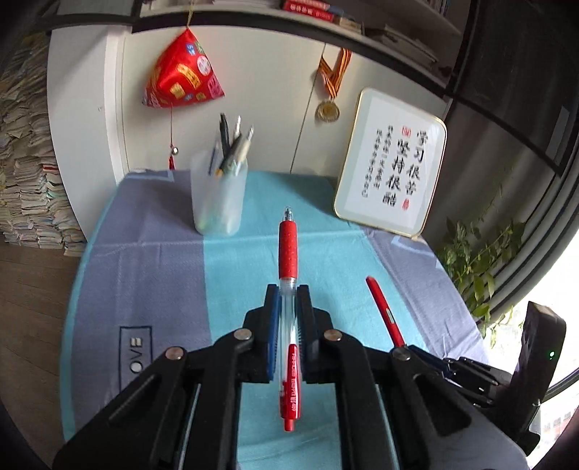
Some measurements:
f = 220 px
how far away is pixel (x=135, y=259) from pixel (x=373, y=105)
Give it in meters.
It's about 0.423 meters.
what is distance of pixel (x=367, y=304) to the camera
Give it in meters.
That's 0.261 meters.
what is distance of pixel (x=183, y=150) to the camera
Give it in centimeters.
Maybe 54.2 centimeters.
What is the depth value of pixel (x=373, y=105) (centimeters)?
Estimated at 30.9 centimeters.
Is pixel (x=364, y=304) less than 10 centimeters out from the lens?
No
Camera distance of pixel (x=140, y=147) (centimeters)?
That's 49.0 centimeters.
